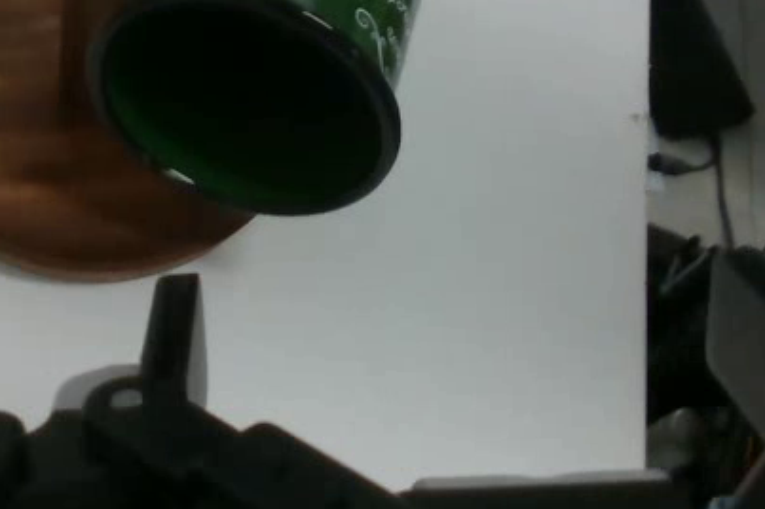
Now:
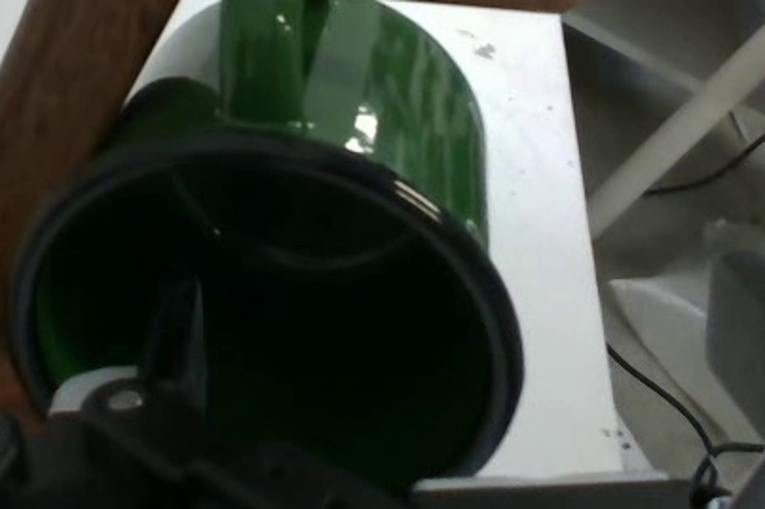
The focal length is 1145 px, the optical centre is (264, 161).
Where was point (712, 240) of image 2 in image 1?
out of view
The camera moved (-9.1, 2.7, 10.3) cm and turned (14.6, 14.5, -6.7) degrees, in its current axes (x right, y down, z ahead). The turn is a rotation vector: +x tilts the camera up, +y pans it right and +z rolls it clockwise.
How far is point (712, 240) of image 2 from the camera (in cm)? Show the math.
Same point in image 1: out of view, so can't triangulate
Estimated depth ≈ 146.9 cm
